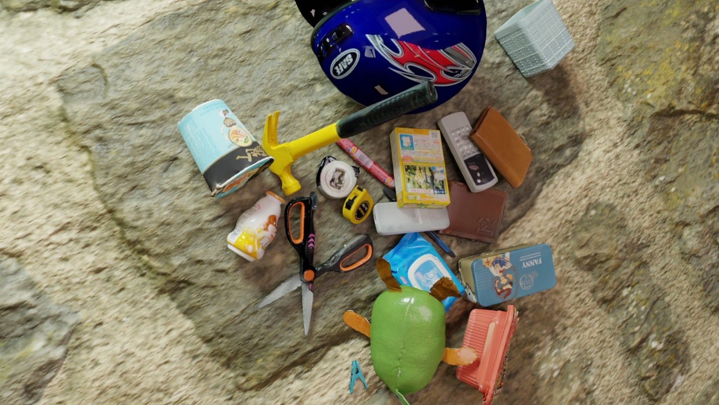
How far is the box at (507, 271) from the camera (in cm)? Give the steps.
Endpoints: (463, 285), (553, 262)
Real size: about 17.1 cm
Size in pixels = sqrt((553 - 463)^2 + (285 - 262)^2) = 93 px
Focal length: about 520 px
Distance = focal length * real size / size in pixels = 520 * 17.1 / 93 = 95.6 cm
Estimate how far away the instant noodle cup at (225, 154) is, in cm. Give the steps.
Endpoints: (193, 109), (246, 182)
Real size: about 13.6 cm
Size in pixels = sqrt((246 - 193)^2 + (182 - 109)^2) = 90 px
Distance = focal length * real size / size in pixels = 520 * 13.6 / 90 = 78.6 cm
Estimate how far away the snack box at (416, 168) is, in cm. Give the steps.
Endpoints: (413, 128), (424, 208)
Real size: about 13.8 cm
Size in pixels = sqrt((424 - 413)^2 + (208 - 128)^2) = 81 px
Distance = focal length * real size / size in pixels = 520 * 13.8 / 81 = 88.6 cm
